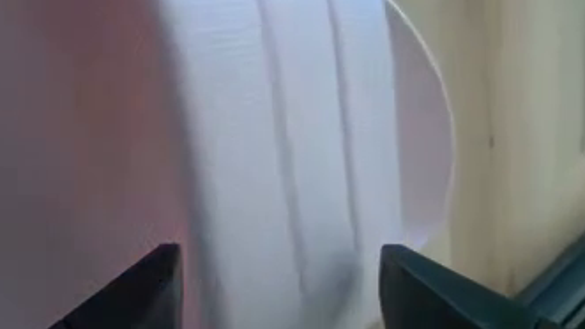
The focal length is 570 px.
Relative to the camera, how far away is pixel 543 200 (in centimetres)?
28.9

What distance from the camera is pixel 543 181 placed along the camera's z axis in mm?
286

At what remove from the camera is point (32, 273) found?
0.383 ft

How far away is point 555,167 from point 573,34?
0.208 ft

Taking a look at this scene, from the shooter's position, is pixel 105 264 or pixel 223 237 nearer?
pixel 223 237

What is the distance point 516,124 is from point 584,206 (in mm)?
94

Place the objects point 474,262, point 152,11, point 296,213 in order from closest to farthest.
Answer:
point 152,11, point 296,213, point 474,262

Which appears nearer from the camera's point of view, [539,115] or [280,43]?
[280,43]

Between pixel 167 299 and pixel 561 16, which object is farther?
pixel 561 16

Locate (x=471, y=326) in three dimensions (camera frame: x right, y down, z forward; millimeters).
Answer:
(22, 21, 75)

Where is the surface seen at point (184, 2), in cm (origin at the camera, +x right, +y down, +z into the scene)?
(-1.6, -2.4, 8.6)

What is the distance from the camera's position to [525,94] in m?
0.261

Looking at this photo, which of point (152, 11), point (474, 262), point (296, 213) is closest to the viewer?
point (152, 11)

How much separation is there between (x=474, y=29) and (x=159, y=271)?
177mm

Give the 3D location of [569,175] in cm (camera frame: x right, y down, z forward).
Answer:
(14.0, 0.6, 30.5)

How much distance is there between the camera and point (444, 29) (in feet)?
0.701

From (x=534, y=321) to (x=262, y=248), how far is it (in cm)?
4.3

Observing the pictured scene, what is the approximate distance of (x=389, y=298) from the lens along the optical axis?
10.2 cm

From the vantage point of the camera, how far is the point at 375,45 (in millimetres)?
121

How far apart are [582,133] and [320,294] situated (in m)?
0.245

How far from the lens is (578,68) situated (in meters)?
0.293

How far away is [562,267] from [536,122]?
84 millimetres

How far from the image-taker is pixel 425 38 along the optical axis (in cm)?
20.7
